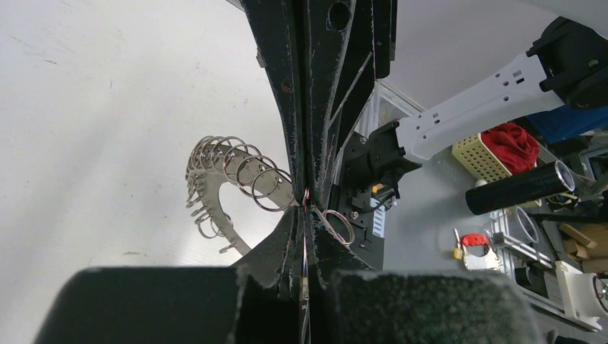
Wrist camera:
What is the direct line distance between the point at x=452, y=79 and the point at x=267, y=115? (in mm) Number only.
488
What's the range from the camera to the point at x=576, y=74? (in mm) Number only.
314
So how far away from us is the point at x=452, y=79 in this picture? (in mm) Number only.
754
Camera distance of the point at x=186, y=221? (in mm) Number only.
412
Which is the closer of the two, the point at x=267, y=115 or the point at x=569, y=230?
point at x=267, y=115
Distance from camera to the point at x=345, y=36 minus distance to the point at x=317, y=255: what is it? (in mm) Number only.
36
